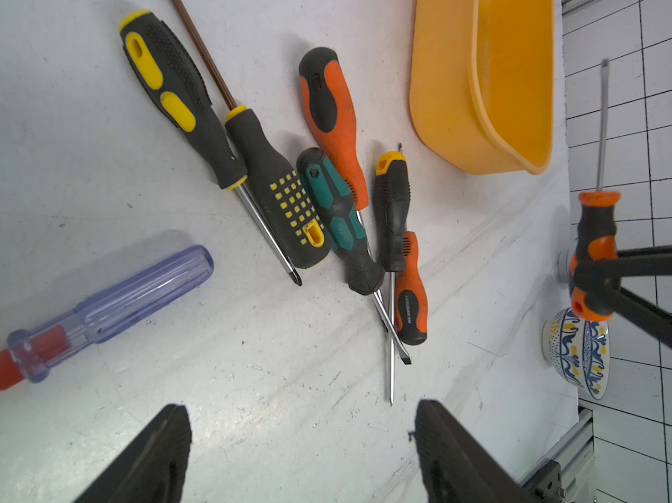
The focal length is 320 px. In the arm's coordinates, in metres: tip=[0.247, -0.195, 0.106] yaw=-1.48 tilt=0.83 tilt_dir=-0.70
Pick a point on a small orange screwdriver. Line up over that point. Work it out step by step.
Small orange screwdriver: at (408, 293)
Going straight down, the gripper lands at: (185, 347)
Offset right in the image ≈ 0.164 m
Offset up in the image ≈ 0.018 m
Image right, in the arm's axes = (cos(yaw), sin(yaw)) = (cos(-1.48), sin(-1.48)) = (0.091, -0.996)
Image up, in the arm's axes = (-sin(yaw), cos(yaw)) = (0.996, 0.091)
Move = offset right × image right + offset up × image up = 0.164 × (0.091, -0.996) + 0.018 × (0.996, 0.091) = (0.033, -0.162) m
New position = tip + move = (0.247, -0.195) + (0.033, -0.162) = (0.280, -0.357) m
Distance to move = √(0.033² + (-0.162)²) = 0.165 m
Lined up before the move (within 0.02 m)? 0.165 ≥ 0.02, so no
